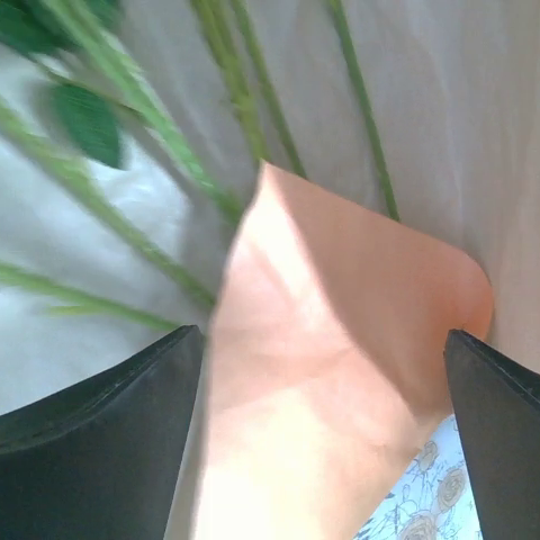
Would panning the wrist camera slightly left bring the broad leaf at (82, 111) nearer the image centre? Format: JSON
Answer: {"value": "yes"}
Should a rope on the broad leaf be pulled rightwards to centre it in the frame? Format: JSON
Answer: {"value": "yes"}
